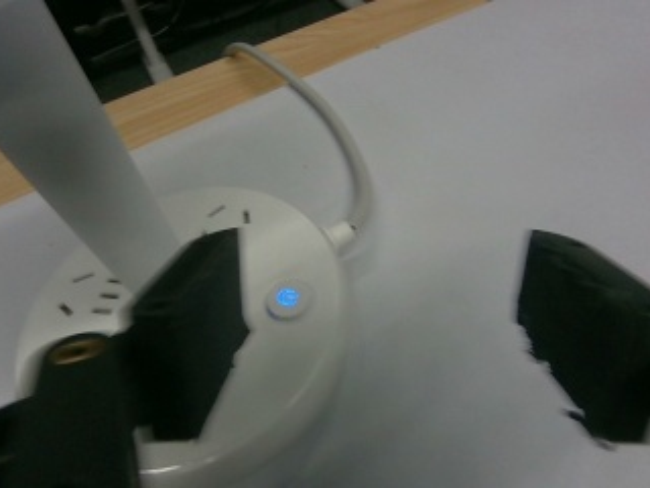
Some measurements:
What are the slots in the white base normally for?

Plugging in electrical devices

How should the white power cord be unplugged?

Pull the plug, not the cord

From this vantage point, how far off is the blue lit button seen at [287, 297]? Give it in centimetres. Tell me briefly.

15.4 cm or so.

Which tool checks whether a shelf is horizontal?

A spirit level

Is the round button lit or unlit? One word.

Lit

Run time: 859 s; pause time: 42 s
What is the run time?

859 s

